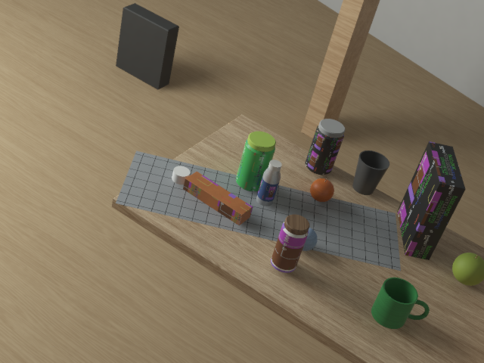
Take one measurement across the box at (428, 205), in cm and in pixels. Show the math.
Real span ≈ 27.7 cm
Edge pixels: (406, 255), (453, 151)
Span in pixels = √((453 - 406)² + (255 - 151)²) = 114 px
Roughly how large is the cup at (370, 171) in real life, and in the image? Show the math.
Real span ≈ 11.6 cm
Edge pixels: (365, 194), (376, 152)
Span in pixels = √((376 - 365)² + (194 - 152)²) = 43 px
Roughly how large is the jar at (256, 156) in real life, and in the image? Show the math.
Real span ≈ 15.4 cm
Edge pixels: (247, 190), (264, 132)
Span in pixels = √((264 - 247)² + (190 - 132)²) = 60 px
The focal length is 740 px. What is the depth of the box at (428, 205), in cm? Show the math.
Depth = focal length × real span / span in pixels = 740 × 27.7 / 114 = 179.8 cm
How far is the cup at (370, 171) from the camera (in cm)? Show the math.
Depth = focal length × real span / span in pixels = 740 × 11.6 / 43 = 199.6 cm
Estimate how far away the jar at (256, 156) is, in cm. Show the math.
Depth = focal length × real span / span in pixels = 740 × 15.4 / 60 = 189.9 cm
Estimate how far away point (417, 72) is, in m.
4.074
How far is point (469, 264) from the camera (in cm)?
172.6
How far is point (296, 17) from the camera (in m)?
4.291
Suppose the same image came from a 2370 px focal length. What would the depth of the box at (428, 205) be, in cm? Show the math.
Depth = focal length × real span / span in pixels = 2370 × 27.7 / 114 = 575.9 cm
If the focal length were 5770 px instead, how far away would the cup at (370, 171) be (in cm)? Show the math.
Depth = focal length × real span / span in pixels = 5770 × 11.6 / 43 = 1556.6 cm
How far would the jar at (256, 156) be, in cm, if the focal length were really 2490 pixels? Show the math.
Depth = focal length × real span / span in pixels = 2490 × 15.4 / 60 = 639.1 cm
